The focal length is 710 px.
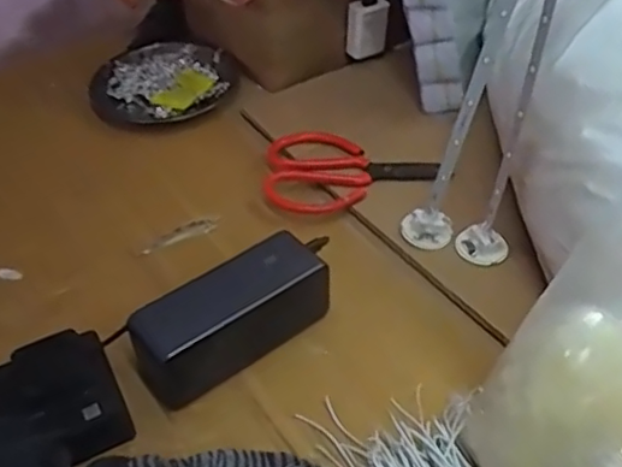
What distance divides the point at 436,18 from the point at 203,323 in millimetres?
359

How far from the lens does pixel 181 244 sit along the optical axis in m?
0.582

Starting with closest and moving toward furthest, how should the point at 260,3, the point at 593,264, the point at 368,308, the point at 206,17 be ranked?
the point at 593,264
the point at 368,308
the point at 260,3
the point at 206,17

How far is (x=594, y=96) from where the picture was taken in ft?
1.474

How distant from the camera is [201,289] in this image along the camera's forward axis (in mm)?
466

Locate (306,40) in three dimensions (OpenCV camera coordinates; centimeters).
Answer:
(-0.5, -19.8, 73.3)

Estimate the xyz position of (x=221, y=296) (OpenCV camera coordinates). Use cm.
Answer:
(-5.6, 4.0, 45.3)

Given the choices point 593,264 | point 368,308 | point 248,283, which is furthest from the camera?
point 368,308

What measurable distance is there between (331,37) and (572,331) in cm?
46.0

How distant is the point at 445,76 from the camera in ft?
2.188

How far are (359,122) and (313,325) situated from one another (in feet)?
0.868

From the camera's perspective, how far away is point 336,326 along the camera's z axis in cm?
50.8

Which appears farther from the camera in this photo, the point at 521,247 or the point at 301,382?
the point at 521,247

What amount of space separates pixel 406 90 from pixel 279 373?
0.340 metres

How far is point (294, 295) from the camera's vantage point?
471 millimetres

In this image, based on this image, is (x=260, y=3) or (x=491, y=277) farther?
(x=260, y=3)

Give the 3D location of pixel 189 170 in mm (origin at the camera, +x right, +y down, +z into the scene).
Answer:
(-124, -64, 729)

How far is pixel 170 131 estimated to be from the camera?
2.328 feet

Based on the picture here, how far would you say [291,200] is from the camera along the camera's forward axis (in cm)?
60.2

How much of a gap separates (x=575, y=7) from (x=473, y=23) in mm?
134

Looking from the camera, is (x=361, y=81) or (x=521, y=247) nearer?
(x=521, y=247)

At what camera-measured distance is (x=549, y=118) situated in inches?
18.75

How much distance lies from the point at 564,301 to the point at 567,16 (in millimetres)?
238
